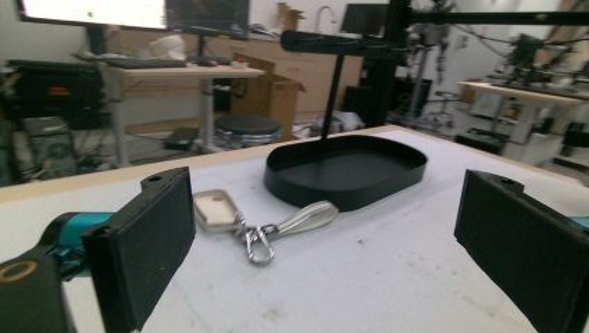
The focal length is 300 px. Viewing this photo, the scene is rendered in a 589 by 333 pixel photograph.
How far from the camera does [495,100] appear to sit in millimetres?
4026

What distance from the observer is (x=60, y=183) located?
345mm

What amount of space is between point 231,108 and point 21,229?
245.9 centimetres

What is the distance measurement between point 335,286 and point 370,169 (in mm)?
281

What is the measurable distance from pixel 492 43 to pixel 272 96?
11.314 ft

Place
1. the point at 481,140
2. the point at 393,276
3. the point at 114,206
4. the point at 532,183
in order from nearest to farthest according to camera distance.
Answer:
1. the point at 393,276
2. the point at 114,206
3. the point at 532,183
4. the point at 481,140

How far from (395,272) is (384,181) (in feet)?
0.462

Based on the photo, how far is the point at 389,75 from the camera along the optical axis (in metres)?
1.597

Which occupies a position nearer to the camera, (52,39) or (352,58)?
(52,39)

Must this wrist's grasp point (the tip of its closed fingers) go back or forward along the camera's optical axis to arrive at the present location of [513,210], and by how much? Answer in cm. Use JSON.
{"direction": "back", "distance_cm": 3.8}

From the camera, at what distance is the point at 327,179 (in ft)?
1.436

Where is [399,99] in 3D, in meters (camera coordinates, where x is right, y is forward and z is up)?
(1.348, 3.806, 0.843)

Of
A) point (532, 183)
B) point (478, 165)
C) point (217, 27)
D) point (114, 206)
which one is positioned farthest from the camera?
point (217, 27)

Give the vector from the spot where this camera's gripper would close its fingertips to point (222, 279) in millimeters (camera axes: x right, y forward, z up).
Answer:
(-66, 124, -83)

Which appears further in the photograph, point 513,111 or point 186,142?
point 513,111

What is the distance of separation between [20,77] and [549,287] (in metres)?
2.696

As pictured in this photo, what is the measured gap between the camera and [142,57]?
1.554 meters

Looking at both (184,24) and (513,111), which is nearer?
(184,24)

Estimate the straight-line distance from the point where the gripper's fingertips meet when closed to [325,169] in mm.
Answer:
359

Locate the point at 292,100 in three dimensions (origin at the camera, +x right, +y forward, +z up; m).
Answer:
(-0.005, 2.439, 0.527)

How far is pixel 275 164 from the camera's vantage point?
45.1 cm

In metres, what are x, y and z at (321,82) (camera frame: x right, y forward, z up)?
(0.301, 3.176, 0.878)

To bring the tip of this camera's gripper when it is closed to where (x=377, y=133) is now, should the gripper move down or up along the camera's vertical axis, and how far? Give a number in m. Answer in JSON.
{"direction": "up", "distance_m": 0.083}

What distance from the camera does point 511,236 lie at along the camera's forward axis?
0.074 m

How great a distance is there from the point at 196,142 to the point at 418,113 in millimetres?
2928

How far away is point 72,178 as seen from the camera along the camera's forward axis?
1.189 ft

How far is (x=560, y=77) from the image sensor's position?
247.8cm
